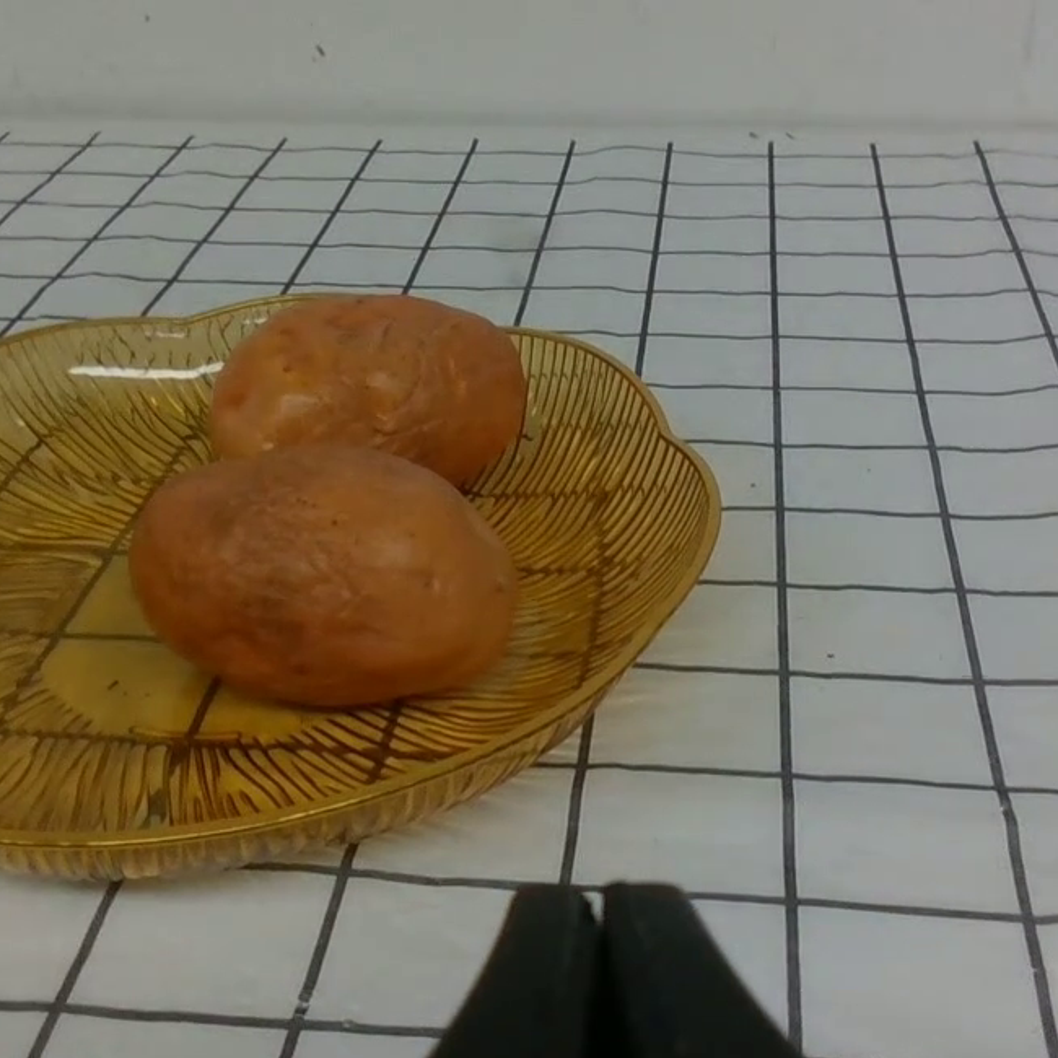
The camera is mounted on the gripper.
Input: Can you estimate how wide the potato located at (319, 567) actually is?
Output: 6.1 cm.
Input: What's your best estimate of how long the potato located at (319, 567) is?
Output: 8.9 cm.
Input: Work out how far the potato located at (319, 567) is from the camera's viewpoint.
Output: 32.6 cm.
